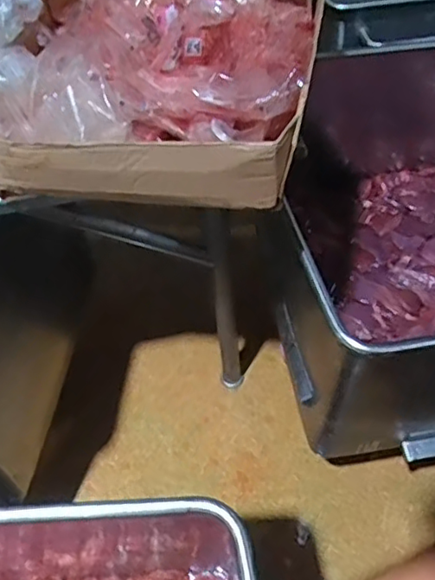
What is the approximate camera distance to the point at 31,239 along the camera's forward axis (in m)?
1.513

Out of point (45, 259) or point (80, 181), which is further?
point (45, 259)

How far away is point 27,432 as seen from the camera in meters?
1.134

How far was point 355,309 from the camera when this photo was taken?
123.1 centimetres

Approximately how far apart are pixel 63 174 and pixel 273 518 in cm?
91.8

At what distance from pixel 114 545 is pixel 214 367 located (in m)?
0.533

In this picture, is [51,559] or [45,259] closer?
[51,559]

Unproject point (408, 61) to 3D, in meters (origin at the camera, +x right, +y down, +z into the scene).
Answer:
(0.419, -0.501, 1.304)

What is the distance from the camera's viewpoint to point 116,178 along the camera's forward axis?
72.0 centimetres

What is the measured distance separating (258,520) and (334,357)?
59.2 cm

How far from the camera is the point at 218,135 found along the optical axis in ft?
2.340

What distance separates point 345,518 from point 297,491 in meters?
0.115

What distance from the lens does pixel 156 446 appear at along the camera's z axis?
4.618 feet

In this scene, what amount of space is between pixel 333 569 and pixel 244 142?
0.968 meters

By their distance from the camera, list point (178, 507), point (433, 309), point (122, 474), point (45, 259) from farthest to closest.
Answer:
point (45, 259) > point (122, 474) > point (433, 309) > point (178, 507)

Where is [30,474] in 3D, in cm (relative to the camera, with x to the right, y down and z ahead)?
(-34.3, 33.8, 114.1)

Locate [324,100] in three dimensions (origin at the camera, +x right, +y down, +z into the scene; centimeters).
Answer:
(25.9, -45.8, 144.8)

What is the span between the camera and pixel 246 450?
138.7 cm

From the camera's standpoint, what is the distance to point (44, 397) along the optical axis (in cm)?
122.2

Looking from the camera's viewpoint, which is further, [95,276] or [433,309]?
[95,276]

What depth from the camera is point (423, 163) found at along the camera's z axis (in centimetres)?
142.2

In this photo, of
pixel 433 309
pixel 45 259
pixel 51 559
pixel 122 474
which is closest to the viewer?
pixel 51 559

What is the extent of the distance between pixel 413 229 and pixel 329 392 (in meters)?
0.520
